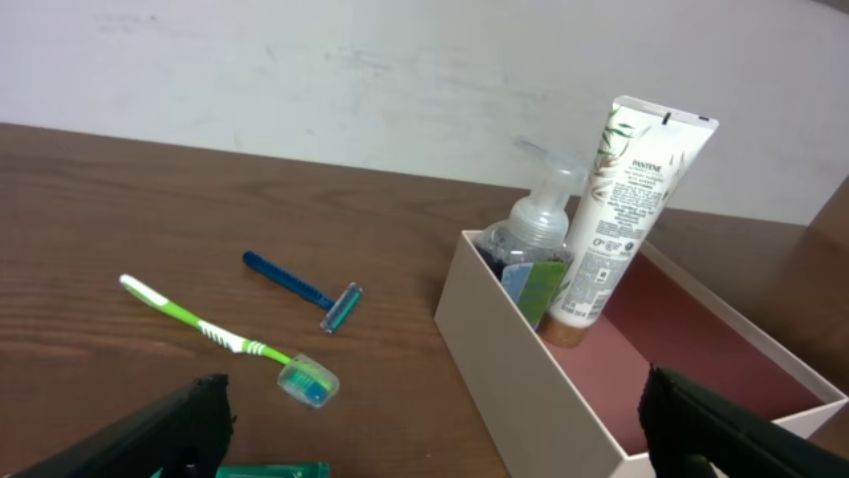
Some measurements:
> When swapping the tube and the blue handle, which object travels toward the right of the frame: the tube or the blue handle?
the blue handle
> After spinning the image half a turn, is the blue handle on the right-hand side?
yes
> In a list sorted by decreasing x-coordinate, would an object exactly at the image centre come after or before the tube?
after
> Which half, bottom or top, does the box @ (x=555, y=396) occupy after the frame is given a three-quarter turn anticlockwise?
bottom
